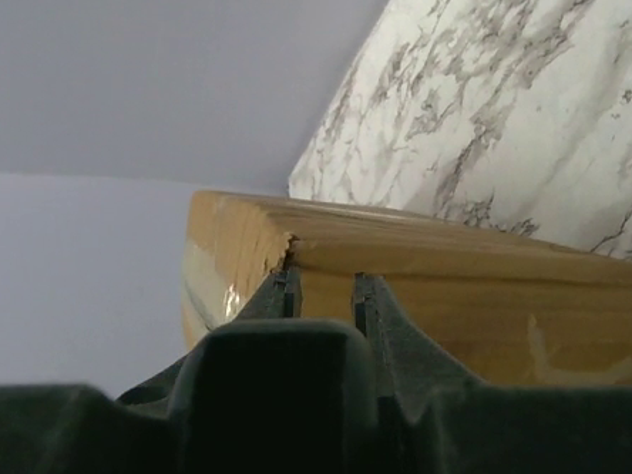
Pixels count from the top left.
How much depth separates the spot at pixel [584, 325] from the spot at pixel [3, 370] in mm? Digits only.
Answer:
527
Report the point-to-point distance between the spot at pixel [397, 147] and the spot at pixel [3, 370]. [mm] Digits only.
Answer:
620
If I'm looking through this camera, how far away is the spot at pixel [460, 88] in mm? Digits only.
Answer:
471
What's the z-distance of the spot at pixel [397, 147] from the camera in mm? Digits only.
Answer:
578
